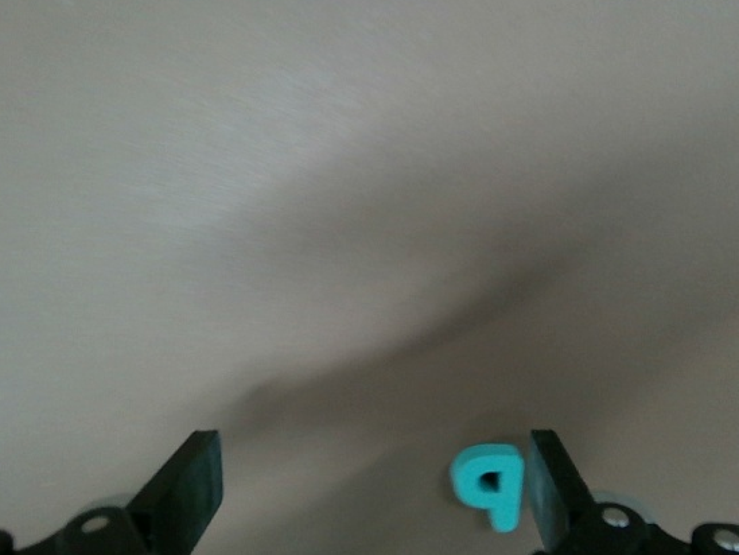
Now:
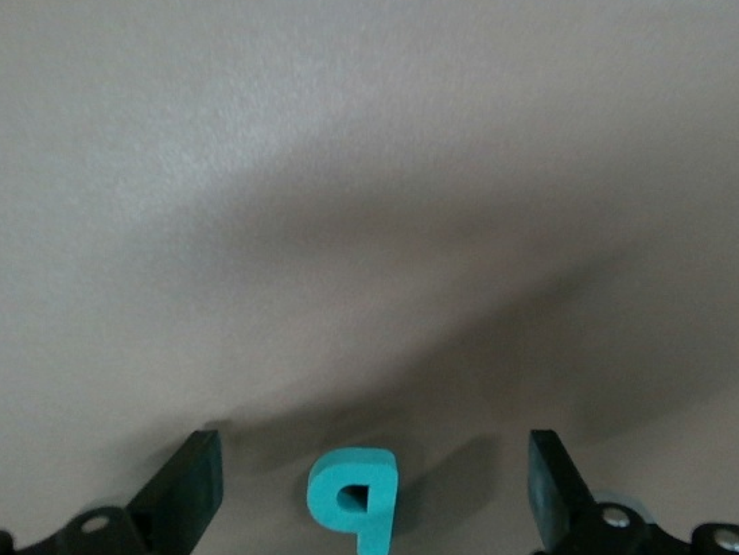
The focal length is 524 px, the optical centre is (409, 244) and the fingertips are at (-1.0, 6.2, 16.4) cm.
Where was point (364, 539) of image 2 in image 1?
[497, 514]
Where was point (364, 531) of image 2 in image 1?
[498, 508]
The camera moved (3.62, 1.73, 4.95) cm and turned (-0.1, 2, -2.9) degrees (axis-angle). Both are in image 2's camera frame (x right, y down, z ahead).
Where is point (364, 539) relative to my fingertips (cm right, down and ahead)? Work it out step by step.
Match in image 1: (497, 514)
Lens distortion: small
Without the rotation = (497, 514) rotated by (0.1, -2, 2.9) degrees = (465, 515)
Disparity in x = 465 - 364 = 101 px
Pixels from centre = 465 - 409 = 56 px
Depth = (focal length * move right - pixels from centre * move ahead) / disparity = (524 * 3.62 - 56 * 4.95) / 101 = (1896.88 - 277.2) / 101 = 1619.68 / 101 = 16.0 cm
Right of the camera = (x - centre x) * depth / focal length = (364 - 409) * 16.0 / 524 = -1.4 cm
Down from the camera = (y - centre y) * depth / focal length = (539 - 244) * 16.0 / 524 = 9.0 cm
Offset = (right, down, depth) - fingertips = (-1.4, 9.0, 16.0) - (-1.0, 6.2, 16.4) = (-0.4, 2.8, -0.4) cm
Between the fingers? no
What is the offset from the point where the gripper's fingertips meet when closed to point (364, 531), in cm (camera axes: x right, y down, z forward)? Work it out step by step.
Match in image 1: (498, 508)
Lens distortion: small
Without the rotation = (498, 508) rotated by (0.1, -2, 2.9) degrees = (466, 509)
Disparity in x = 466 - 364 = 102 px
Pixels from centre = 466 - 409 = 57 px
Depth = (focal length * move right - pixels from centre * move ahead) / disparity = (524 * 3.62 - 57 * 4.95) / 102 = (1896.88 - 282.15) / 102 = 1614.73 / 102 = 15.8 cm
Right of the camera = (x - centre x) * depth / focal length = (364 - 409) * 15.8 / 524 = -1.4 cm
Down from the camera = (y - centre y) * depth / focal length = (531 - 244) * 15.8 / 524 = 8.7 cm
Offset = (right, down, depth) - fingertips = (-1.4, 8.7, 15.8) - (-1.0, 6.2, 16.4) = (-0.4, 2.5, -0.6) cm
Between the fingers? no
